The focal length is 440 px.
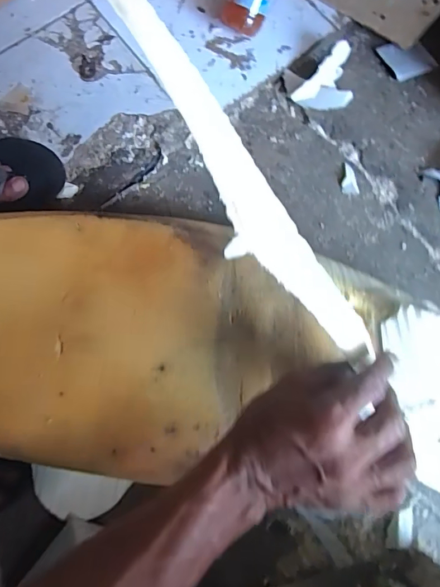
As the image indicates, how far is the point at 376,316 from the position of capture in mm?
529

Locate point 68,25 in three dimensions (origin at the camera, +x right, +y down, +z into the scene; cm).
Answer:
(-24.2, -42.8, 59.5)

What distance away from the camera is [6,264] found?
48.9cm

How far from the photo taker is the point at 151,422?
0.509 meters

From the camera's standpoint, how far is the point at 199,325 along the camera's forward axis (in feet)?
1.727

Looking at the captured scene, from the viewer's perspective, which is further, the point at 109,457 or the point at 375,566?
the point at 375,566

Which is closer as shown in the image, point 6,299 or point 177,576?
point 177,576

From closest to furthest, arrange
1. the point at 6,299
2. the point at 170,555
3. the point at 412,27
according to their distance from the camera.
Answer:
the point at 170,555 → the point at 6,299 → the point at 412,27

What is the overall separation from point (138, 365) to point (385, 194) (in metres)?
0.428

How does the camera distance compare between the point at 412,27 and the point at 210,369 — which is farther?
the point at 412,27

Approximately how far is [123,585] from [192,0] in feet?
2.380

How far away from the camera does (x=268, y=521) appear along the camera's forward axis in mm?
609

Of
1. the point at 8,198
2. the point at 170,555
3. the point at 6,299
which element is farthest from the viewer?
the point at 8,198

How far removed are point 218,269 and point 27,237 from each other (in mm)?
230

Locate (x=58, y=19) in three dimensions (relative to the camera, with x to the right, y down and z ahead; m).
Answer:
(-0.259, -0.438, 0.591)

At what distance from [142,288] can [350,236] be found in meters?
0.313

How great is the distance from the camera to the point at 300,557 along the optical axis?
60.9 centimetres

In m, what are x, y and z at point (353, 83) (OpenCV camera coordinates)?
(0.212, -0.339, 0.665)

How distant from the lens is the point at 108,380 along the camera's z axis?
1.645ft

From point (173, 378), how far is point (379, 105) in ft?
1.681

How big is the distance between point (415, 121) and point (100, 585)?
68.4 cm

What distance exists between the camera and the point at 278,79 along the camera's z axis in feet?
2.151

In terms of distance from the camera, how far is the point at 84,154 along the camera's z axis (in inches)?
23.64
